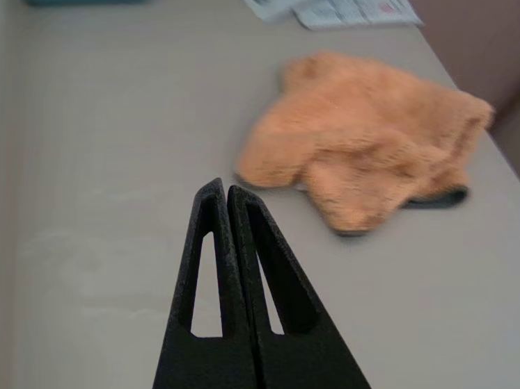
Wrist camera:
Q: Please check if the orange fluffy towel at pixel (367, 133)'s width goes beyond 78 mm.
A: yes
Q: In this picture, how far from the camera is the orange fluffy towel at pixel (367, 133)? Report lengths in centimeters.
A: about 29.8 cm
